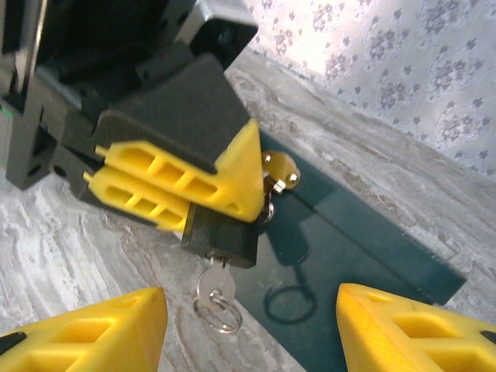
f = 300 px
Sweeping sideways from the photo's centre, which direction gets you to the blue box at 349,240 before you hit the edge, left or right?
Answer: Right
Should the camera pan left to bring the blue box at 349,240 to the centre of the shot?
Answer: No
